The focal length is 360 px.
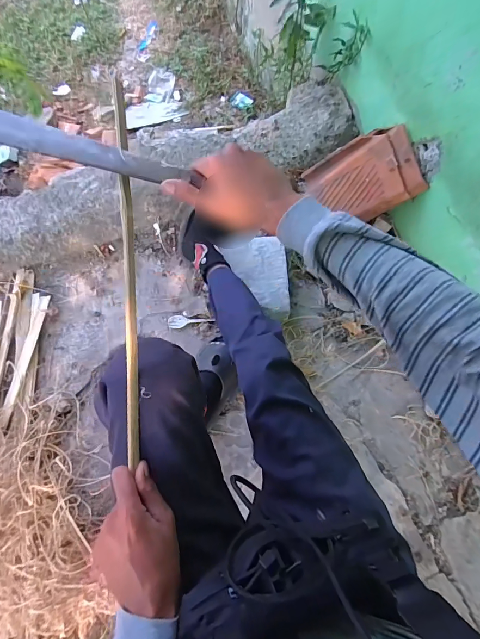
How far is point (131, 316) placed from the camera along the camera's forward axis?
40.2 cm

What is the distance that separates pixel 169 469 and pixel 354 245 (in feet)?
1.042

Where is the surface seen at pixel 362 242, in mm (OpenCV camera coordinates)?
(124, -79, 363)

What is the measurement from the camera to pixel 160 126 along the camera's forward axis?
178.4 cm

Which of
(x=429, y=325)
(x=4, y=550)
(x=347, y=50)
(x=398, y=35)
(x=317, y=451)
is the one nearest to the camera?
(x=429, y=325)

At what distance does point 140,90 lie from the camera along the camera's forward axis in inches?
77.89

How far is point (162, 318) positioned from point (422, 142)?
2.687ft

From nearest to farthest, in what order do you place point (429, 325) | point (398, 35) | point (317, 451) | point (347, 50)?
point (429, 325) < point (317, 451) < point (398, 35) < point (347, 50)

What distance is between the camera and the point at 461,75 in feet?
2.379

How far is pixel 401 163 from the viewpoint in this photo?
90.1 centimetres

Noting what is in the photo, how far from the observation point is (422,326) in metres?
0.343

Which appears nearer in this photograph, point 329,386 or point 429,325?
point 429,325

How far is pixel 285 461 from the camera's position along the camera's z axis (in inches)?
24.28

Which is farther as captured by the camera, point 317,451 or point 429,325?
point 317,451

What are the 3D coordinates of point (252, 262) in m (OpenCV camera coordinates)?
(0.032, -0.157, 0.972)

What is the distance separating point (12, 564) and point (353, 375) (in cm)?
86.2

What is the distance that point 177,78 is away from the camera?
1970 mm

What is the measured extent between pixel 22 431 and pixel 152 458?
65.5 centimetres

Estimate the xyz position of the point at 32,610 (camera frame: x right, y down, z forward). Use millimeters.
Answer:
(-403, 563, 712)

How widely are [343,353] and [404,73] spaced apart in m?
0.729

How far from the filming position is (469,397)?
0.347 meters

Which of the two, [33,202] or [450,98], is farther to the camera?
[33,202]

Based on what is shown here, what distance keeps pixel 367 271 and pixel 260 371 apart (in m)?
0.333
